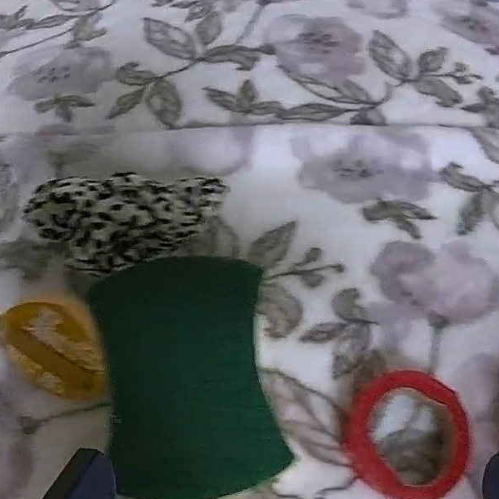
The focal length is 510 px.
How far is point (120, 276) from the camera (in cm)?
20.4
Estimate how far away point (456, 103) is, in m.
0.291
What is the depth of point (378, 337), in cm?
23.7
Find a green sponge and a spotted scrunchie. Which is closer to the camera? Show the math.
Green sponge: at (197, 434), depth ≈ 17.5 cm
Spotted scrunchie: at (110, 223), depth ≈ 19.8 cm
Comparison: 17.5 < 19.8
Closer: green sponge
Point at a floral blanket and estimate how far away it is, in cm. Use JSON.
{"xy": [461, 193], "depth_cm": 26.7}
